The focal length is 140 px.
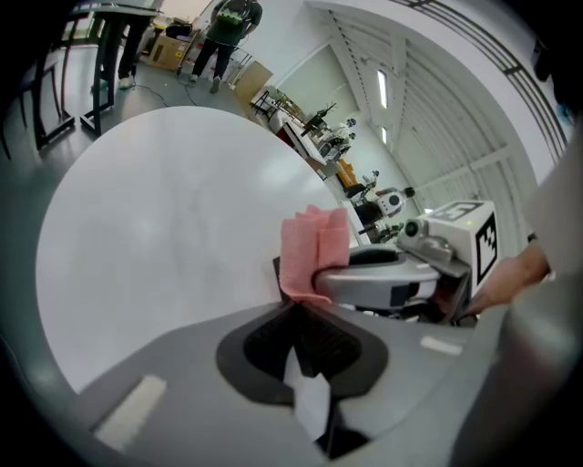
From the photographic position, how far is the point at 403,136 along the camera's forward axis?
303.1 cm

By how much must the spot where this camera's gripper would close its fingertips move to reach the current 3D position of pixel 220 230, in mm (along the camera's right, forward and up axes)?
(-76, 4, 55)

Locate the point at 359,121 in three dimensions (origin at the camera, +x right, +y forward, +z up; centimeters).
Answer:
(268.0, 456.0, 470.6)

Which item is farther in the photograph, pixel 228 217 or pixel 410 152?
pixel 410 152

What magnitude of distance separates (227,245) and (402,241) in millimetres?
200

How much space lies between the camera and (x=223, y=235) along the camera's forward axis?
0.375 feet

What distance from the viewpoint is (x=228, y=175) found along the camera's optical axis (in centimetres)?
14.0

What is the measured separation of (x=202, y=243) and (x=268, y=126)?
3.950 meters

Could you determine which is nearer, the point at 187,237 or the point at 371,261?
the point at 187,237

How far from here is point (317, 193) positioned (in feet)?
1.036

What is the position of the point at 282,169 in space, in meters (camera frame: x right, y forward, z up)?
(-0.025, 0.240, 0.118)

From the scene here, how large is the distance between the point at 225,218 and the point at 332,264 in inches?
4.25

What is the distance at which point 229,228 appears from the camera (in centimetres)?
12.1

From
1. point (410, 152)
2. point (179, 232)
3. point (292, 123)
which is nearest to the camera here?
point (179, 232)

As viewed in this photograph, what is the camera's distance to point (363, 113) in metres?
4.212

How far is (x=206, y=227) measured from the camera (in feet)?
0.344

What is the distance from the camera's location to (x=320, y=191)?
33.4 cm

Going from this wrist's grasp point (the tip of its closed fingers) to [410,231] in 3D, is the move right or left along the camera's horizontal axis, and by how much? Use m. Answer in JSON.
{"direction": "right", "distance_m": 0.134}

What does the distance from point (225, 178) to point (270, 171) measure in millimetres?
86

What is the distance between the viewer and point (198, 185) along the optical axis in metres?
0.110

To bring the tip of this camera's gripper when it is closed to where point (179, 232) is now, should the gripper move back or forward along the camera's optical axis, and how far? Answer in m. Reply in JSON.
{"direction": "back", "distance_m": 0.022}

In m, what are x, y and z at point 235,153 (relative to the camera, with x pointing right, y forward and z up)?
(-0.082, 0.161, 0.106)

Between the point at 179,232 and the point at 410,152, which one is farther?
the point at 410,152

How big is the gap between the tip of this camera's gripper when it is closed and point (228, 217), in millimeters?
101

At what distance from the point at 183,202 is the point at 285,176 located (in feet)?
0.585

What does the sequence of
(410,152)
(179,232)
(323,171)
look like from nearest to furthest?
(179,232)
(323,171)
(410,152)

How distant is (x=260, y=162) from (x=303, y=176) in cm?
13.0
